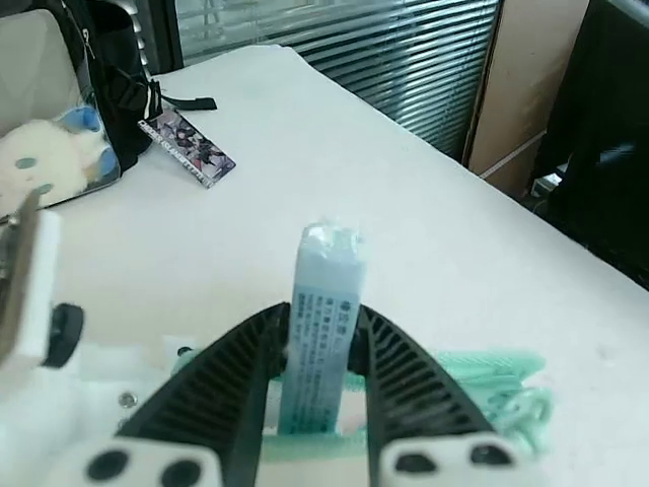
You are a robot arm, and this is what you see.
what depth is the surface at column 334, row 415 at
Report lengths in centimeters. Digits only.
=> 13.8
what depth is the black bag @ column 100, row 72 at
Report lengths in centimeters. Digits only.
=> 42.8
what depth is the surface at column 539, row 149 at
Report lengths in centimeters. Digits only.
=> 159.3
what depth is the plush toy @ column 47, row 157 at
Report lengths in centimeters. Digits only.
=> 41.3
what depth is the printed card @ column 189, row 145 at
Report lengths in centimeters. Digits only.
=> 51.3
what depth is the surface at column 195, row 334 at
Report lengths in centimeters. Digits only.
=> 38.2
Does the surface at column 422, row 66 appear closer to the camera than the surface at column 175, row 304 in this picture? (yes/no)
=> No
